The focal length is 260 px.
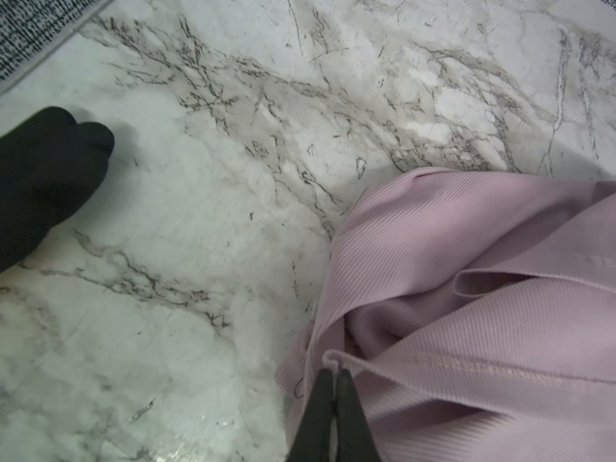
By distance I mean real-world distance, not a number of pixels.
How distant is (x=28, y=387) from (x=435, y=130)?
0.953 ft

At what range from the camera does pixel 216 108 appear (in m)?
0.187

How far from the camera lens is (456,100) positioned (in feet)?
0.699

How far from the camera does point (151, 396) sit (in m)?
0.141

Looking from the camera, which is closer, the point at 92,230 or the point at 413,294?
the point at 413,294

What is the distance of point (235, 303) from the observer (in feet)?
0.514

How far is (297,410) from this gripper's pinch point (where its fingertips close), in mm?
66

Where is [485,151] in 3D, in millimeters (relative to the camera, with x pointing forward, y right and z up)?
(203, 148, 62)

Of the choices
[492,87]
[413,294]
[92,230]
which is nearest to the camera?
[413,294]

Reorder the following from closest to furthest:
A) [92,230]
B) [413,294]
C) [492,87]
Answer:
[413,294]
[92,230]
[492,87]

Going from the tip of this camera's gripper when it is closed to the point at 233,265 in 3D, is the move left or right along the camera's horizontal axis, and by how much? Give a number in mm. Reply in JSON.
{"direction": "left", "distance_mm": 52}

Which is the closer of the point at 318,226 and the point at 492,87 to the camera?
the point at 318,226

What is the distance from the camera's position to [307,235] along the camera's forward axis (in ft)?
0.562

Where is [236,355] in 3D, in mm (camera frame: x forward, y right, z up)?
(150, -40, -66)

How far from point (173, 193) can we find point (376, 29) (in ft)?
0.682

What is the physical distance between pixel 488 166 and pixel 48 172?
0.283m

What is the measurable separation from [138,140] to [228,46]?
9.3 centimetres

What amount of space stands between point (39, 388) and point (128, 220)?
86mm

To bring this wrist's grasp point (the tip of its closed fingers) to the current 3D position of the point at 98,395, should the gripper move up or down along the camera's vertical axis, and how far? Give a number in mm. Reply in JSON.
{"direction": "down", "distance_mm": 25}

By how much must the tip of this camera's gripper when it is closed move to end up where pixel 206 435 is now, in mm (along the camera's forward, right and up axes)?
(46, -61, -48)

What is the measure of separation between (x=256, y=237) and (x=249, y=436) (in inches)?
4.06

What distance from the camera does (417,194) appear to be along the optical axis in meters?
0.147

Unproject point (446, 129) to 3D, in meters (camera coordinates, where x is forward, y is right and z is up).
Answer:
(0.204, 0.114, 0.078)

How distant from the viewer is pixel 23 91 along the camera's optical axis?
0.177 metres

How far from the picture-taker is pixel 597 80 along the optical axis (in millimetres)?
241

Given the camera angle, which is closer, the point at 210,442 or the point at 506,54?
the point at 210,442

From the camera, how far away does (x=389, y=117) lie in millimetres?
201
